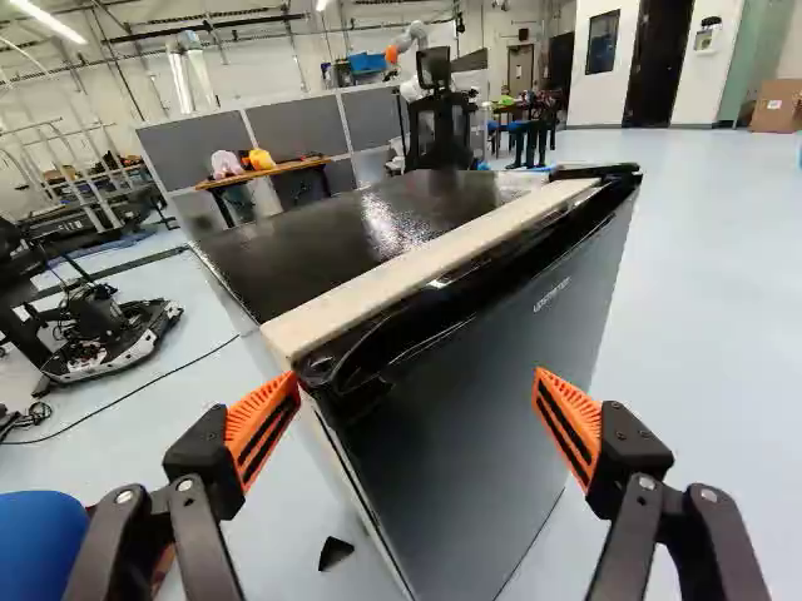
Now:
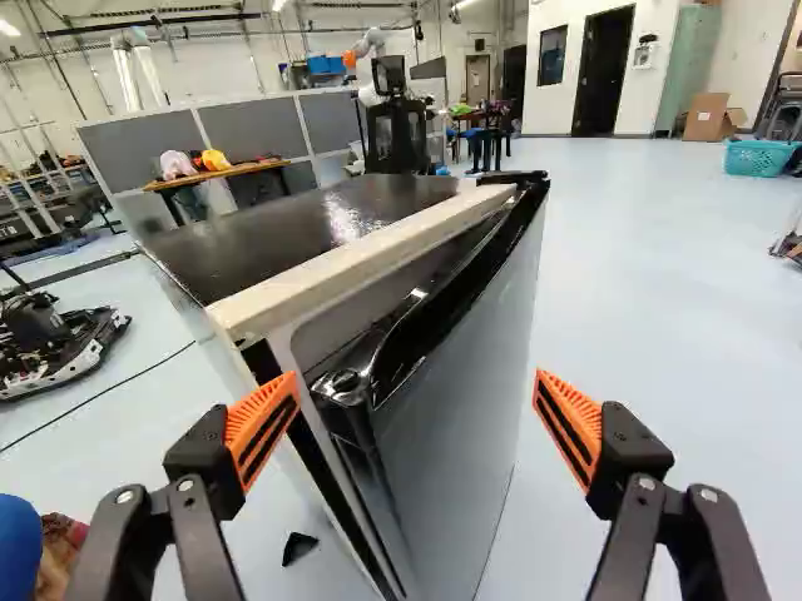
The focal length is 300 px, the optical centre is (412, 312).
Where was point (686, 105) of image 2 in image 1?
[753, 93]
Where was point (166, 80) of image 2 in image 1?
[216, 82]
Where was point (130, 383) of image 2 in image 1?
[182, 372]
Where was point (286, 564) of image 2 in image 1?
[322, 569]
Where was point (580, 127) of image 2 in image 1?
[633, 117]
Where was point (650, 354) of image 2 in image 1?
[720, 371]
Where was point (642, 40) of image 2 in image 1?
[704, 23]
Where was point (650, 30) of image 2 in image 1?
[713, 12]
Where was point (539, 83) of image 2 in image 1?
[587, 71]
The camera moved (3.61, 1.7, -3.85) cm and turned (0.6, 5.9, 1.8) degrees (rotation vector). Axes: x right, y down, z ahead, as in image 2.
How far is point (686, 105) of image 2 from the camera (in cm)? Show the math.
Same point in image 1: (753, 93)
Lens distortion: too large to triangulate
Estimated depth ≈ 482.6 cm
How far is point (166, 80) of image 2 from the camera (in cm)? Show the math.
Same point in image 1: (216, 82)
Lens distortion: too large to triangulate
Estimated depth ≈ 470.3 cm
